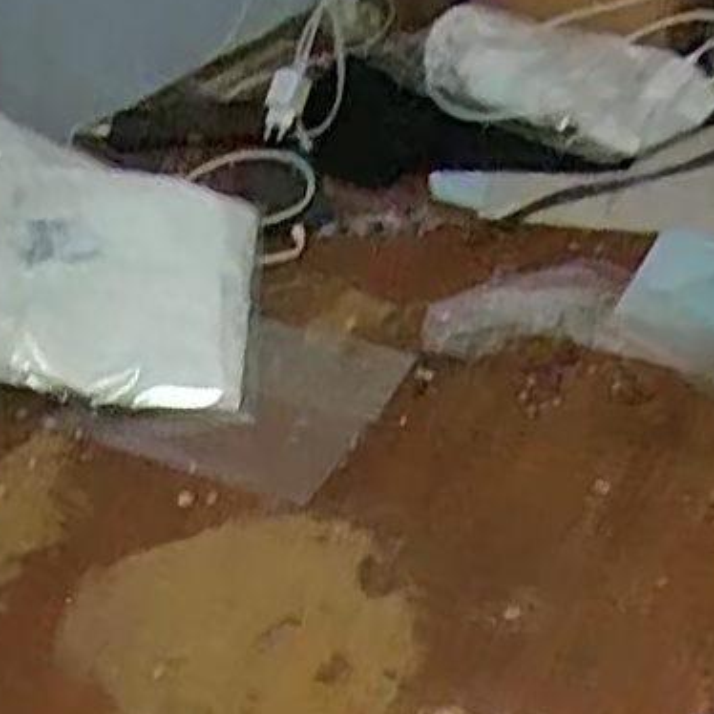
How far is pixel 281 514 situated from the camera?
2.721ft

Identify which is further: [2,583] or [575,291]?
[575,291]

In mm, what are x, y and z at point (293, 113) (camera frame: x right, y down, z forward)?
(-61, -229, 1178)

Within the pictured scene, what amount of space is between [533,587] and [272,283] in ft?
1.20

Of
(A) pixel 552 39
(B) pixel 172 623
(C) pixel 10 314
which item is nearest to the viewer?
(B) pixel 172 623

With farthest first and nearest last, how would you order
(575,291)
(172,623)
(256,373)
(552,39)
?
(552,39) → (575,291) → (256,373) → (172,623)

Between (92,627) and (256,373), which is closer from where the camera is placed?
(92,627)

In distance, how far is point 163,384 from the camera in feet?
2.95

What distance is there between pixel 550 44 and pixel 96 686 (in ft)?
2.56

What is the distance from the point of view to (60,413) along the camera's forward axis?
90.5 centimetres

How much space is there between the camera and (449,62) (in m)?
1.23

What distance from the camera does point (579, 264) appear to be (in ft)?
3.58

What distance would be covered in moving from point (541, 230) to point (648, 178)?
130 mm

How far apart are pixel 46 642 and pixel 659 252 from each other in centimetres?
60.9

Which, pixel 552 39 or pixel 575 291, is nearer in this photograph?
pixel 575 291

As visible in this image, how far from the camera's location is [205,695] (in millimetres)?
705

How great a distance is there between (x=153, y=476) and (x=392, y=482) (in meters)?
0.17

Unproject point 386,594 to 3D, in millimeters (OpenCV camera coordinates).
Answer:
(19, 153, 773)

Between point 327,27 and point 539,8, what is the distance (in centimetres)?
36.0

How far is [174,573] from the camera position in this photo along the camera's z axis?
786mm

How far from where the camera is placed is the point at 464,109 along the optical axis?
1207 mm

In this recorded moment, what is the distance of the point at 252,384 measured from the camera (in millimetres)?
943

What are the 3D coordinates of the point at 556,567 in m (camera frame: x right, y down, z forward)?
(0.135, 0.142, 0.813)
